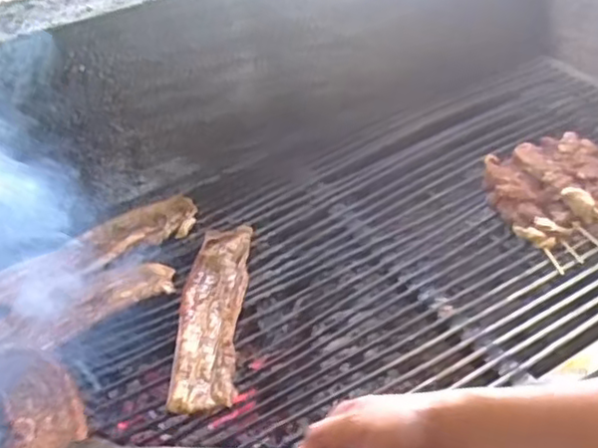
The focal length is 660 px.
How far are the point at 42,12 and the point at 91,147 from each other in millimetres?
176

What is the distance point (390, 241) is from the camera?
2.730 feet

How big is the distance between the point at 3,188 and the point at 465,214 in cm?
59.2

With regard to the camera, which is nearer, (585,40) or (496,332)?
(496,332)

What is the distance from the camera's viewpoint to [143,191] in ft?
3.21

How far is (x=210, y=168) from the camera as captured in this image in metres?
0.99

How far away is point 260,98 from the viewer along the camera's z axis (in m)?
0.98

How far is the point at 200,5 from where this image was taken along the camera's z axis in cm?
86.8

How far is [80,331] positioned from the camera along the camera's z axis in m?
0.74

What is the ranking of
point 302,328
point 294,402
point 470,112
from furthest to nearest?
point 470,112 > point 302,328 > point 294,402

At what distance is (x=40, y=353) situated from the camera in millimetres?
720

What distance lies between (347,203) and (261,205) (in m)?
0.12

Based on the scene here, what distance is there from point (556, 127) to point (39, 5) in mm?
751

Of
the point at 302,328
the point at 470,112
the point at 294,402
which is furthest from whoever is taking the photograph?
the point at 470,112

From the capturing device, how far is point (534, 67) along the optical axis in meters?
1.10

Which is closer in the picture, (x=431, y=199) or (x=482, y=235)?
(x=482, y=235)

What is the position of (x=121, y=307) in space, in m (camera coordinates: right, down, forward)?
(-0.205, 0.096, 0.773)

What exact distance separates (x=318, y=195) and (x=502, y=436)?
1.631 feet

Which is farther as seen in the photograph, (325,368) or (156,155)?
(156,155)

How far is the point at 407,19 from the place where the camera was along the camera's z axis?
104.7cm

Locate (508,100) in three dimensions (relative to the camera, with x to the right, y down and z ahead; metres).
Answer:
(0.341, -0.202, 1.056)

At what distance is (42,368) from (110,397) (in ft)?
0.27

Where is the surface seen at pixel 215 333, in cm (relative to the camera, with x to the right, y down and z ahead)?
(-9.2, 12.1, 73.4)
